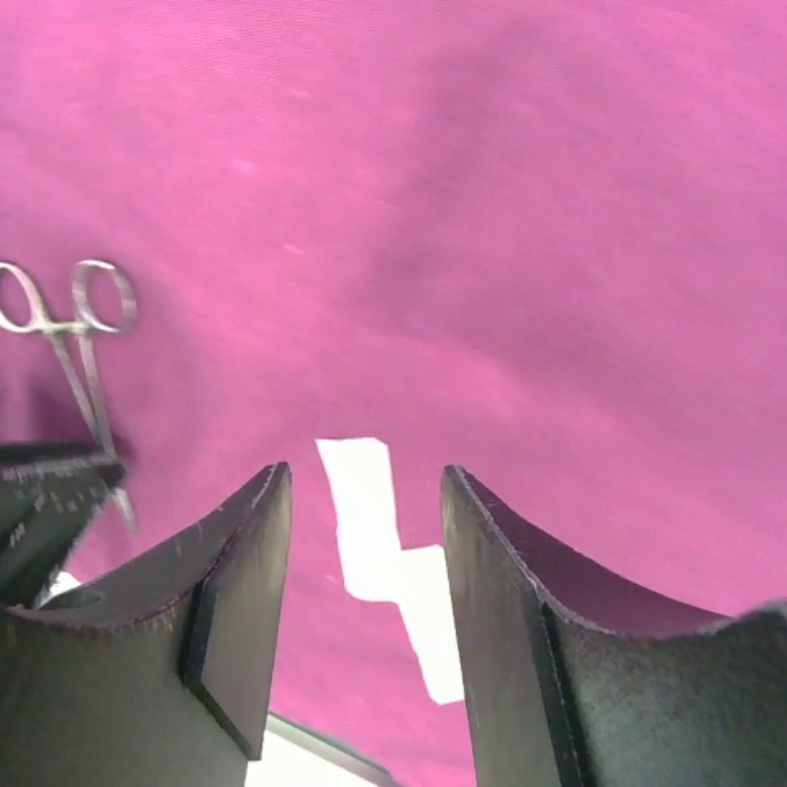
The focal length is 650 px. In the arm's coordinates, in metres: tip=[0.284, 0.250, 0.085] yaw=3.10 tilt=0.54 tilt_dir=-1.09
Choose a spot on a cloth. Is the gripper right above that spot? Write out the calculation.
Cloth: at (548, 245)
Where the gripper would land: (429, 373)
Offset right in the picture ≈ 0.033 m
Offset up in the picture ≈ 0.043 m
Picture right, in the arm's axes = (cos(yaw), sin(yaw)) = (cos(3.10), sin(3.10)) = (-0.999, 0.042)
Picture up, in the arm's axes = (-sin(yaw), cos(yaw)) = (-0.042, -0.999)
Move = offset right * picture right + offset up * picture up = 0.033 * (-0.999, 0.042) + 0.043 * (-0.042, -0.999) = (-0.035, -0.042) m
New position = tip + move = (0.284, 0.250) + (-0.035, -0.042) = (0.249, 0.208) m
Length of the move = sqrt((-0.035)^2 + (-0.042)^2) = 0.055 m
Lined up (within 0.02 m)? 0.055 >= 0.02, so no
